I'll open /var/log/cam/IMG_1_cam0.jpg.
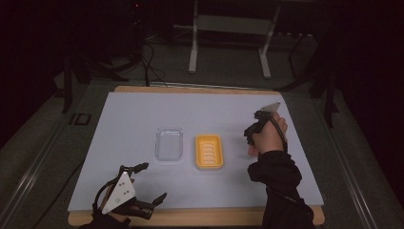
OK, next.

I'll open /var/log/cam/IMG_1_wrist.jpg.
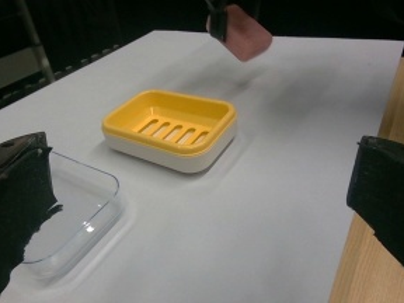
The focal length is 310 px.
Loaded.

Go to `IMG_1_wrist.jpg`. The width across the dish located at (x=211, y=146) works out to 5in.
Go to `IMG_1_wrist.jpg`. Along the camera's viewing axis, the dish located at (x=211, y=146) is 11in out.
